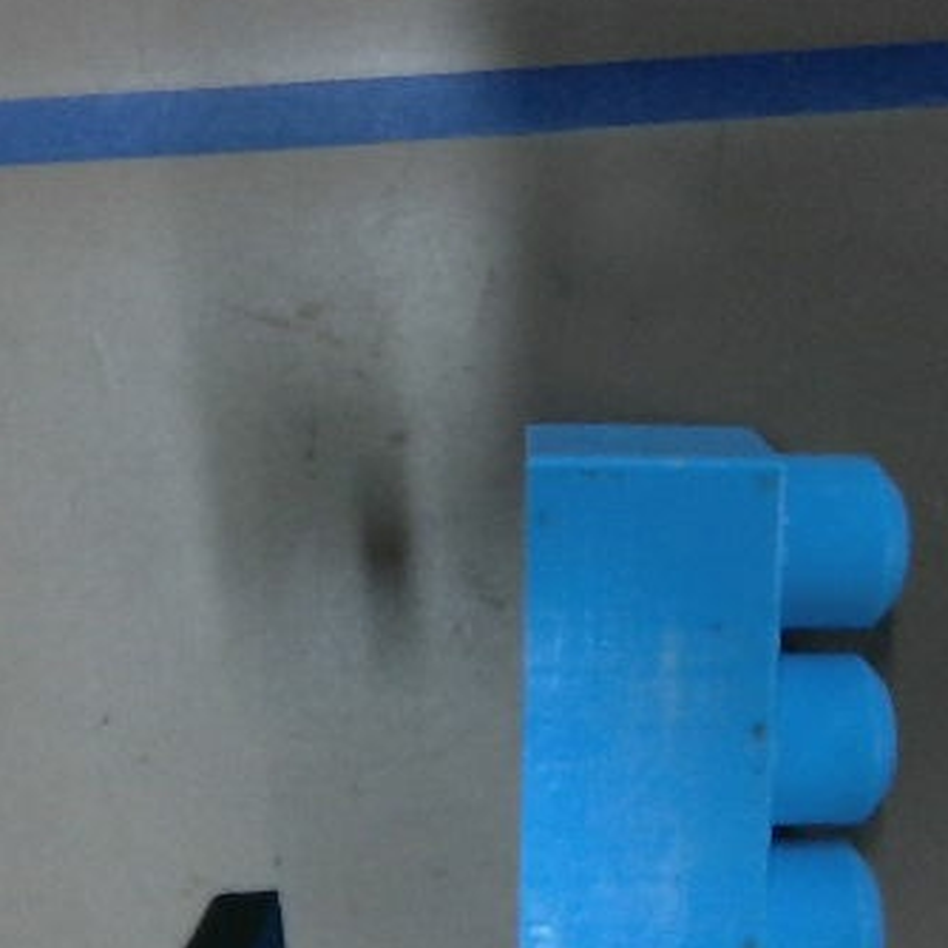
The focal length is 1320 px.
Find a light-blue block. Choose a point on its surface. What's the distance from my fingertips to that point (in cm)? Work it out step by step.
Where the fingertips would meet: at (694, 911), depth ~ 16.0 cm
Light-blue block: at (676, 739), depth ~ 19.2 cm
Forward = object depth - fingertip depth = 19.2 - 16.0 = 3.2 cm
Right of the fingertips ~ 0.0 cm
Down from the fingertips ~ -1.4 cm
Total distance = sqrt(forward**2 + right**2 + down**2) = sqrt(3.2**2 + 0.0**2 + (-1.4)**2) = 3.5 cm
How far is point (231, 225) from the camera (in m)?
0.207
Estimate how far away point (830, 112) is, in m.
0.207
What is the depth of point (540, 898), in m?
0.194
